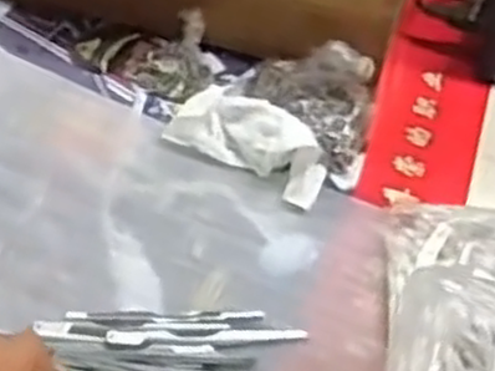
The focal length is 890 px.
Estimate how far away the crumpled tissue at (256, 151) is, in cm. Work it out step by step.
Edges: (178, 106), (324, 183)
Real size ≈ 10.1 cm
Apparent size = sqrt((324 - 178)^2 + (183 - 106)^2) = 165 px
Depth = focal length * real size / apparent size = 890 * 10.1 / 165 = 54.5 cm
